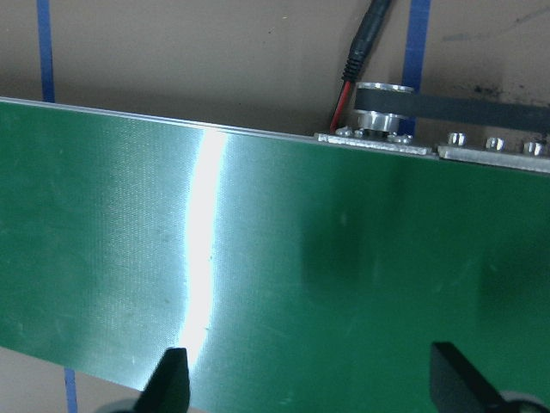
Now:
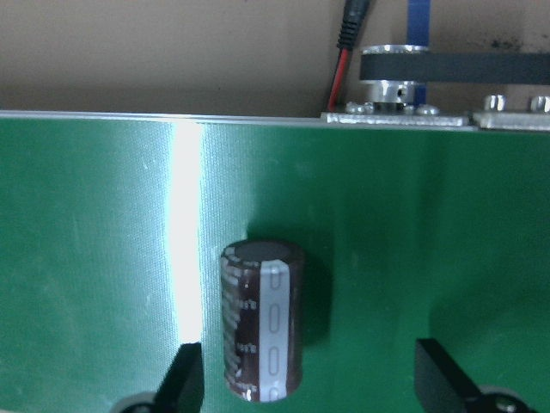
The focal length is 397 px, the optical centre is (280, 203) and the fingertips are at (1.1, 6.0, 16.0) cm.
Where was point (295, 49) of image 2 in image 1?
[306, 77]
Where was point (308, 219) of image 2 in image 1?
[299, 218]
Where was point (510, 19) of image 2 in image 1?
[492, 69]
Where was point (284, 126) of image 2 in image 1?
[283, 140]
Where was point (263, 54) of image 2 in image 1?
[279, 79]
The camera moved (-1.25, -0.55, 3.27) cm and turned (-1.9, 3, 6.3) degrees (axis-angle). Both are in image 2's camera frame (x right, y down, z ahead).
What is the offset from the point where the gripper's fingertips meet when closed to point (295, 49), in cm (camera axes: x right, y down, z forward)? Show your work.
Same point in image 1: (306, 77)
Lens distortion: small
With the camera's turn undone = (306, 77) rotated by (1.9, -3, -6.3) degrees = (271, 62)
Parallax in x = 271 - 295 = -24 px
Pixels from centre = 271 - 280 = -9 px
Depth = (focal length * move right - pixels from centre * move ahead) / parallax = (397 * (-1.25) - (-9) * 3.27) / (-24) = (-496.25 - (-29.43)) / (-24) = -466.82 / (-24) = 19.5 cm
Right of the camera = (x - centre x) * depth / focal length = (295 - 280) * 19.5 / 397 = 0.7 cm
Down from the camera = (y - centre y) * depth / focal length = (49 - 203) * 19.5 / 397 = -7.6 cm
From the fingertips = (right, down, depth) - fingertips = (0.7, -7.6, 19.5) - (1.1, 6.0, 16.0) = (-0.4, -13.6, 3.5) cm
Would the fingertips close on that exact spot? no
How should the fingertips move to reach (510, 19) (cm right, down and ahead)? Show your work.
Same point in image 1: (492, 69)
Lens distortion: small
With the camera's turn undone = (492, 69) rotated by (1.9, -3, -6.3) degrees = (452, 37)
Parallax in x = 452 - 510 = -58 px
Pixels from centre = 452 - 280 = 172 px
Depth = (focal length * move right - pixels from centre * move ahead) / parallax = (397 * (-1.25) - 172 * 3.27) / (-58) = (-496.25 - 562.44) / (-58) = -1058.69 / (-58) = 18.3 cm
Right of the camera ~ 10.7 cm
Down from the camera ~ -8.6 cm
From the fingertips = (right, down, depth) - fingertips = (10.7, -8.6, 18.3) - (1.1, 6.0, 16.0) = (9.6, -14.6, 2.3) cm
Would the fingertips close on that exact spot? no
